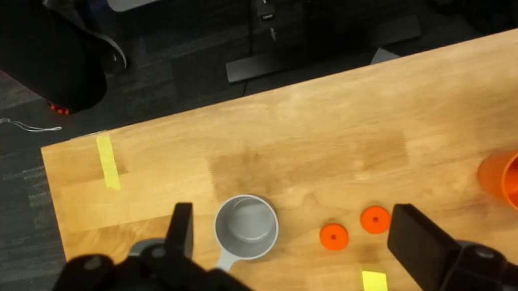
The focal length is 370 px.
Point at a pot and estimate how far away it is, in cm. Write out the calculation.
Position in the image: (247, 226)
Edges: (243, 194), (248, 260)
Size in the image = √((248 − 243)² + (260 − 194)²) = 66 px
Real size ≈ 9.5 cm
Distance = focal length × real size / size in the image = 370 × 9.5 / 66 = 53.3 cm
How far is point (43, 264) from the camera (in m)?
1.510
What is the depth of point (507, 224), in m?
0.470
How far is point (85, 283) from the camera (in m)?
0.099
